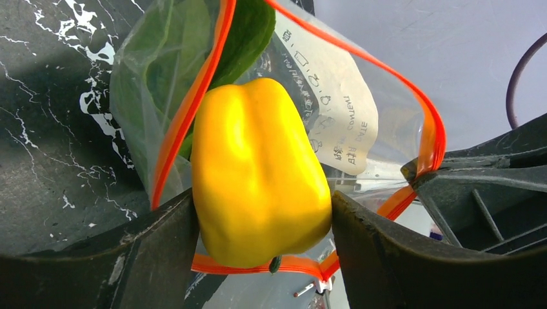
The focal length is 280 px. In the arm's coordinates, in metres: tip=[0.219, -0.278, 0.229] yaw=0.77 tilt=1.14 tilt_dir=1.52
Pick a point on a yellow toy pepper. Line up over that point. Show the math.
Yellow toy pepper: pixel (260, 191)
Spot straight below the gripper: (78, 151)
Gap right in the picture: about -0.027 m (as if seen from straight overhead; perspective puts the point's pixel right of the landing spot)
Gap up in the picture: about 0.011 m (as if seen from straight overhead; perspective puts the point's pixel below the landing spot)
Picture right, in the arm's axes = (cos(yaw), sin(yaw)) = (cos(0.77), sin(0.77)) = (0.718, 0.696)
Picture up, in the arm's axes = (-sin(yaw), cos(yaw)) = (-0.696, 0.718)
Move = gap right * picture right + gap up * picture up = -0.027 * (0.718, 0.696) + 0.011 * (-0.696, 0.718) = (-0.027, -0.011) m
Target = tip + move = (0.219, -0.278) + (-0.027, -0.011) = (0.192, -0.289) m
Distance to move = sqrt((-0.027)^2 + (-0.011)^2) = 0.029 m
Lined up before the move (within 0.02 m)? 0.029 >= 0.02, so no
